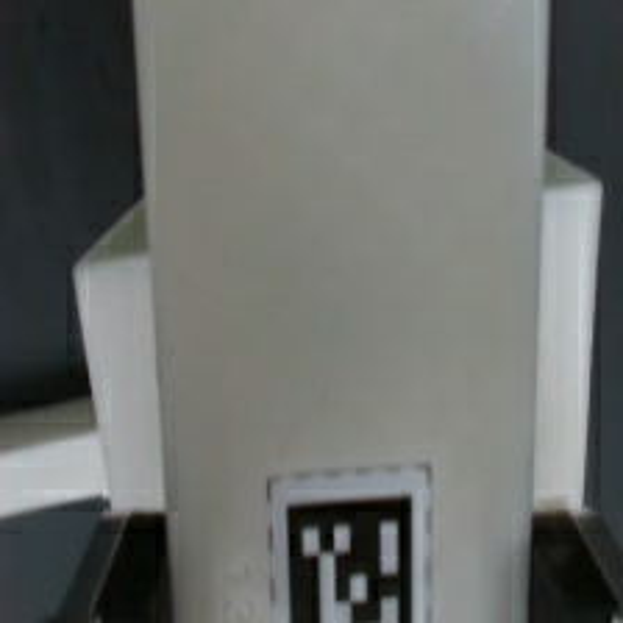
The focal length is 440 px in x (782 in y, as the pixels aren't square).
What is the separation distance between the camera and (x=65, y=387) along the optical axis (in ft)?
0.844

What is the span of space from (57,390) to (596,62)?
30.8 cm

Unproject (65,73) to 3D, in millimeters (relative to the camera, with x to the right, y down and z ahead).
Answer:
(-128, -67, 226)

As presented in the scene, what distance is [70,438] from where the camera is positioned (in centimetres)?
22.0

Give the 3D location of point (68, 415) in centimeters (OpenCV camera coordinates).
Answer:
(-12.9, 3.2, 22.9)

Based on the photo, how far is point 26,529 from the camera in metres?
0.274

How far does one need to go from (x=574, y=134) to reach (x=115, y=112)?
0.773ft

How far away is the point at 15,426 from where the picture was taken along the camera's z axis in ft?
0.746

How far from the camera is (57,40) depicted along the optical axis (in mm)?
223

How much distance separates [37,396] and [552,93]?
299 mm

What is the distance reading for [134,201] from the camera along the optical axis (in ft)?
0.776

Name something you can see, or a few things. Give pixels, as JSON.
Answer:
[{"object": "cabinet", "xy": [340, 243]}, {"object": "held panel", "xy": [335, 279]}]

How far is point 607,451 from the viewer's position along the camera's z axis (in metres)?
0.255

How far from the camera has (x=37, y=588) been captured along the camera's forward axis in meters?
0.282

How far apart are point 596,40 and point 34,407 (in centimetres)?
32.5

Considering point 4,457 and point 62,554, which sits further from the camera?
point 62,554

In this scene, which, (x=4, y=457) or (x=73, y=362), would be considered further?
(x=73, y=362)
